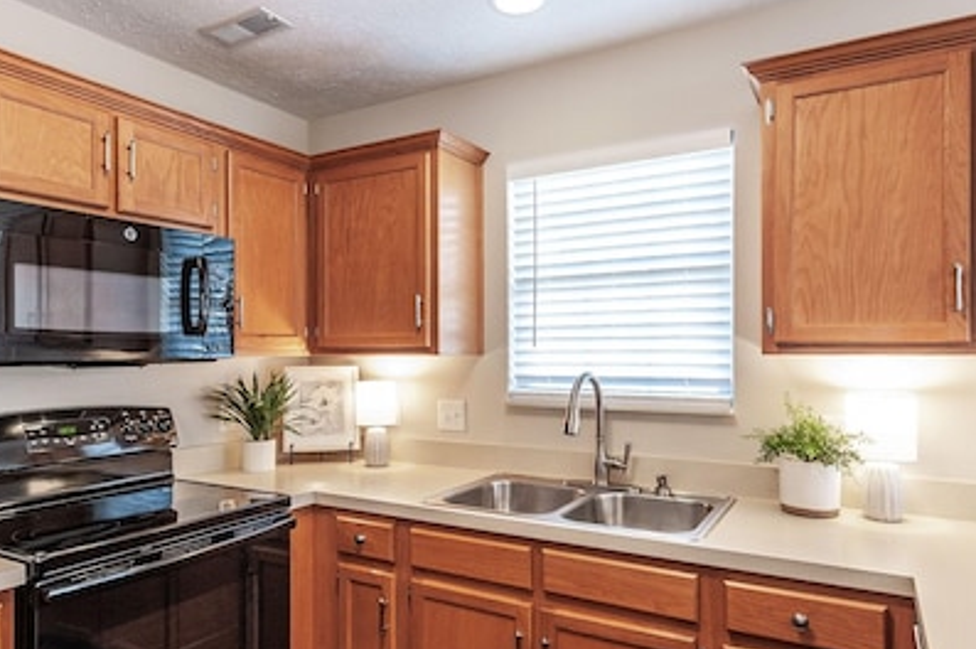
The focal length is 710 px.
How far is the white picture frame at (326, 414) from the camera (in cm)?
295.3
